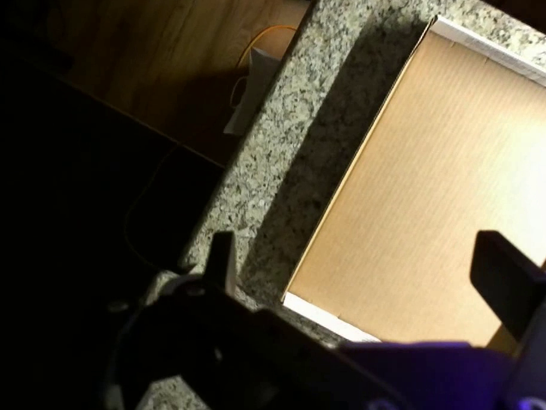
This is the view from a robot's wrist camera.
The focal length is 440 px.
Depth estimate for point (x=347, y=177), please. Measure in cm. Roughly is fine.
roughly 58 centimetres
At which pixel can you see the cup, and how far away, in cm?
not visible
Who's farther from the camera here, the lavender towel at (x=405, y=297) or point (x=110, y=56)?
not in this picture
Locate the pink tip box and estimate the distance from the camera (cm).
pink tip box not visible
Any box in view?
yes
